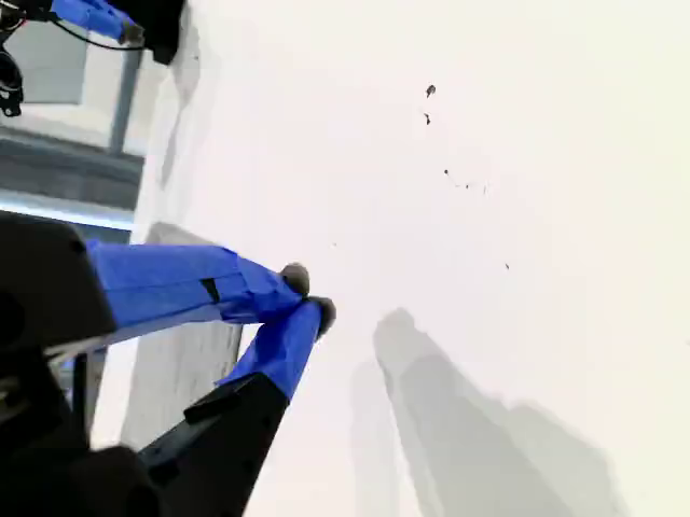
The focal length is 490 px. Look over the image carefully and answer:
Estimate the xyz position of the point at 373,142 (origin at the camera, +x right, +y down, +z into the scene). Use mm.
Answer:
(9, -42, 175)

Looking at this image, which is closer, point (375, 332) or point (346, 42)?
point (375, 332)

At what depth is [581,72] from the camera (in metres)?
0.105

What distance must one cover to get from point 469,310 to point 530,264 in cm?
2.1

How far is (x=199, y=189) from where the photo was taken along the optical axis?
38.5cm

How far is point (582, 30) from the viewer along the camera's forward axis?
0.349ft

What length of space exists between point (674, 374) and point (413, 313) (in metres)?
0.070

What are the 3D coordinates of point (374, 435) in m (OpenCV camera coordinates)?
(0.008, 0.055, 0.150)

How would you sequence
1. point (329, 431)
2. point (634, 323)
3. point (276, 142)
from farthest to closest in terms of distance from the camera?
point (276, 142), point (329, 431), point (634, 323)

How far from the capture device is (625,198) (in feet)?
0.307

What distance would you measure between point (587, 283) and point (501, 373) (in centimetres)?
2.9

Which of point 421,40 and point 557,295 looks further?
point 421,40

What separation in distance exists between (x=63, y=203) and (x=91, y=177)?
193 mm

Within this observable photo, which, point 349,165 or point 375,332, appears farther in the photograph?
point 349,165

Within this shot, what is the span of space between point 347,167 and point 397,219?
0.043 meters

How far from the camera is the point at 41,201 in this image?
2.183 meters

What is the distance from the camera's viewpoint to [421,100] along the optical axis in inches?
6.05

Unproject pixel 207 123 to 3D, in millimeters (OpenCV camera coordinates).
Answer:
(-114, -109, 396)

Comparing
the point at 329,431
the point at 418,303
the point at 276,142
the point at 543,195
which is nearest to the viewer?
the point at 543,195

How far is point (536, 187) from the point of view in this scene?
0.111 meters

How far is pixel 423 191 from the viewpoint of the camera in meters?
0.147

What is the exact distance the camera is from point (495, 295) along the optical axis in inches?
4.62

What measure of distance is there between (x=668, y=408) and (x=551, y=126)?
0.204 ft
